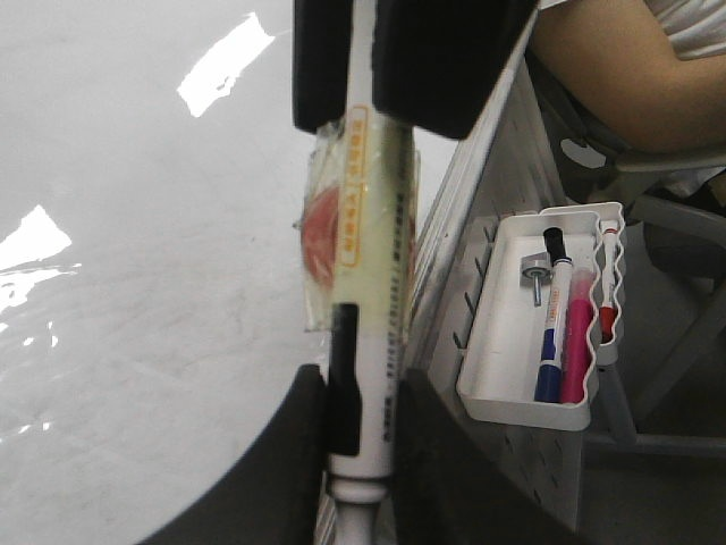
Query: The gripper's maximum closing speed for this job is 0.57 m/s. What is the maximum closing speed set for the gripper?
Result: The maximum closing speed is 0.57 m/s.
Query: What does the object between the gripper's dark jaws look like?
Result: A white marker-like tube with printed text
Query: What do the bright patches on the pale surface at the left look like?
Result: Glare from reflected light
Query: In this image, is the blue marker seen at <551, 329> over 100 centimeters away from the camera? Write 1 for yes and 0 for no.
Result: 0
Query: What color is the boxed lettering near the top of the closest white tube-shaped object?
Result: Orange
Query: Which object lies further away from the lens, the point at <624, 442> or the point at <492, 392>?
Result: point at <624, 442>
